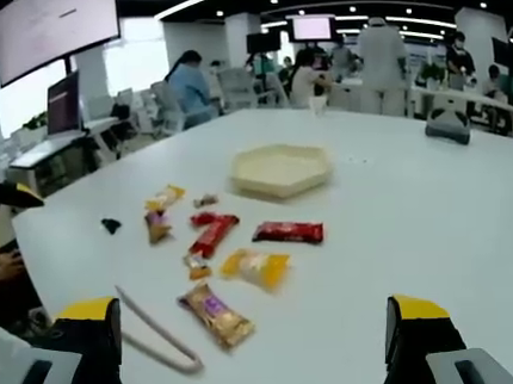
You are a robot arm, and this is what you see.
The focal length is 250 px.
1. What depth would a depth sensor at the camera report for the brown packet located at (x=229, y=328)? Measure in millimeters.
about 203 mm
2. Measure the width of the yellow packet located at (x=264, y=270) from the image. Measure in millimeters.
about 34 mm
